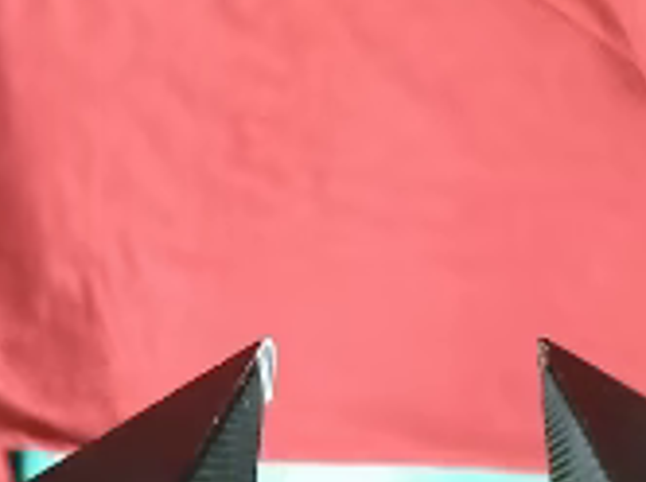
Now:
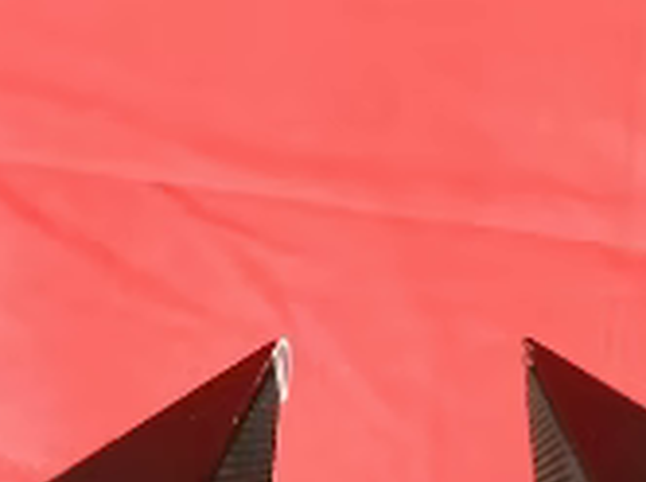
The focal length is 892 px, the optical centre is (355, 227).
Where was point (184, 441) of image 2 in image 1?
on the gripper
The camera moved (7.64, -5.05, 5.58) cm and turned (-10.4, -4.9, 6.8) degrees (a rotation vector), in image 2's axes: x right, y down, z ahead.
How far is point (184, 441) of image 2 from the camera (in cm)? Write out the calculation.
Match in image 1: it moves with the camera, so can't triangulate
Estimated depth ≈ 12.2 cm
